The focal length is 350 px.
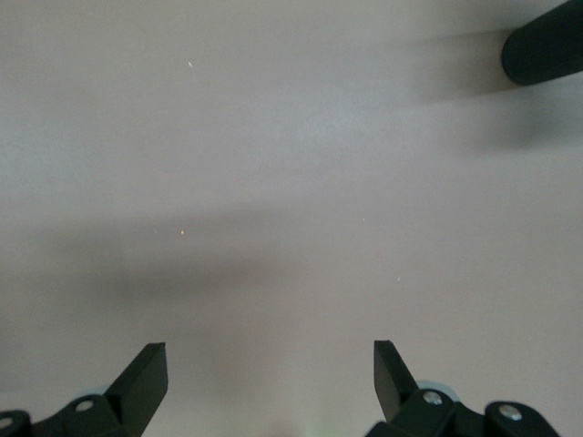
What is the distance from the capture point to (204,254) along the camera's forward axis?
24.20 inches

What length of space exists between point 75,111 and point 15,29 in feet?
0.467

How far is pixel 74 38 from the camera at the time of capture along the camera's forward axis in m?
0.547

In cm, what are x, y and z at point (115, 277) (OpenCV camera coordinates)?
(-31.3, 10.1, 61.5)

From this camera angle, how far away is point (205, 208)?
60.1cm

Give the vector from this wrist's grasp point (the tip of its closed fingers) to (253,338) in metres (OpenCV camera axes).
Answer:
(-0.062, 0.157, 0.481)

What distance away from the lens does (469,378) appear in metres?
0.677

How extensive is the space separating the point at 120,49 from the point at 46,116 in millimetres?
163

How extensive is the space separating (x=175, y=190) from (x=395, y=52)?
0.430 meters

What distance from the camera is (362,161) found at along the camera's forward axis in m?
0.598

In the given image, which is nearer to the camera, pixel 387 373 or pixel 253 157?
pixel 387 373

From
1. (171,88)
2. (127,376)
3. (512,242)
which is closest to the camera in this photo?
(127,376)

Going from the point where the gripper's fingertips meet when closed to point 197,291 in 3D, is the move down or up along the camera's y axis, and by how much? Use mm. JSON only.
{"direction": "down", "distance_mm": 68}

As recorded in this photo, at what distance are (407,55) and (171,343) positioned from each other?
0.645 metres

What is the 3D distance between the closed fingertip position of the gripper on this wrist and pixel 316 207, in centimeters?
45.5

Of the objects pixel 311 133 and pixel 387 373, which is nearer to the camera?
pixel 387 373

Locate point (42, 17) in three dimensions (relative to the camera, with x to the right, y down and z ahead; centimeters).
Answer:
(-38.8, -31.3, 54.0)

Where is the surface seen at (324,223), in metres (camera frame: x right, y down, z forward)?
(0.054, 0.006, 0.614)

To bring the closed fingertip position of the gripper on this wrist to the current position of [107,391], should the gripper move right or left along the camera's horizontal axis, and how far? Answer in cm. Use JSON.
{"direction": "left", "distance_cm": 5.3}

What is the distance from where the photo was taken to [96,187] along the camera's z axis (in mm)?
587

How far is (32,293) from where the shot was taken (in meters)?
0.614

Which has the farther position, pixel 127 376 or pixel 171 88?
pixel 171 88

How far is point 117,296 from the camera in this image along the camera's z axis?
2.037ft

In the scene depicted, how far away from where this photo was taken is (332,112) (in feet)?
1.912

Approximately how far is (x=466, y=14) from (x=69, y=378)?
93.7cm

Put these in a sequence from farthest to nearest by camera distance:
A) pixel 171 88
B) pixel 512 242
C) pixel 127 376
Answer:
pixel 512 242 > pixel 171 88 > pixel 127 376

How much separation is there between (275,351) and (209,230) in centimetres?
25.6
